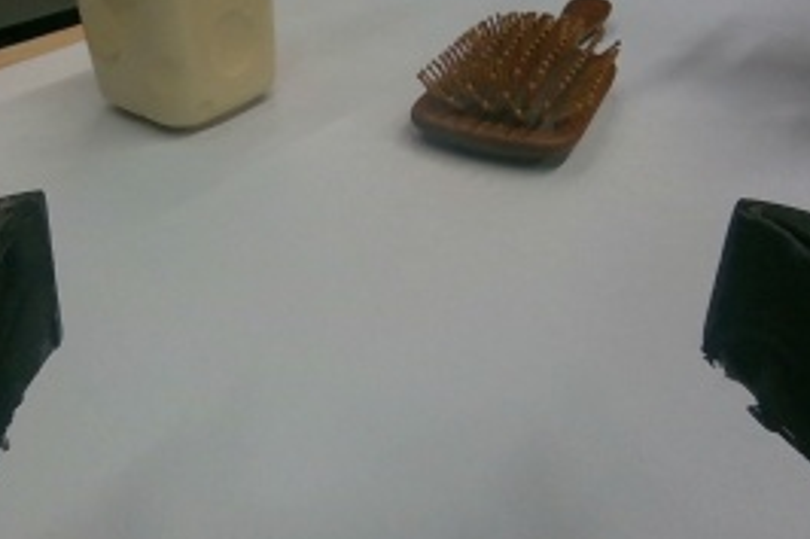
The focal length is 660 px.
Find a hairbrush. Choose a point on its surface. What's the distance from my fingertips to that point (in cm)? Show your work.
Where the fingertips would meet: at (378, 207), depth ≈ 11.2 cm
Hairbrush: at (519, 80), depth ≈ 31.8 cm
Forward = object depth - fingertip depth = 31.8 - 11.2 = 20.6 cm
Right of the fingertips ≈ 8.6 cm
Down from the fingertips ≈ -5.7 cm
Straight-line distance = sqrt(forward^2 + right^2 + down^2) = sqrt(20.6^2 + 8.6^2 + (-5.7)^2) = 23.0 cm
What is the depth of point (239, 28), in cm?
34.1
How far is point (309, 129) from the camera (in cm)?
34.9
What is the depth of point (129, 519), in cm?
16.8
